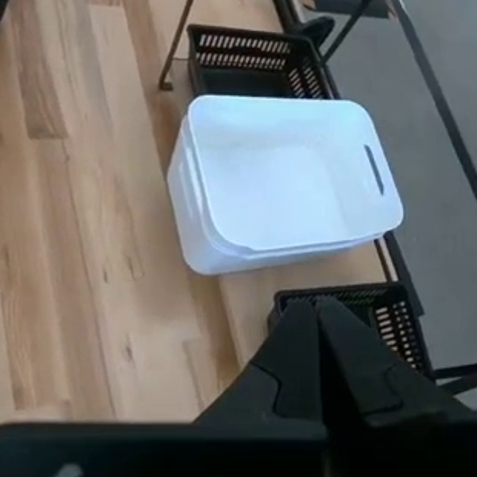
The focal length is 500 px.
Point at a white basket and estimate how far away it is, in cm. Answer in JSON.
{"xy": [283, 190], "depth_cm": 50.7}
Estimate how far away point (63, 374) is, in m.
0.444
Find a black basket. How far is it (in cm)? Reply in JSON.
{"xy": [245, 62], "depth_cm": 59.5}
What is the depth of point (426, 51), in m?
2.329
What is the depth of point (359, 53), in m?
2.120
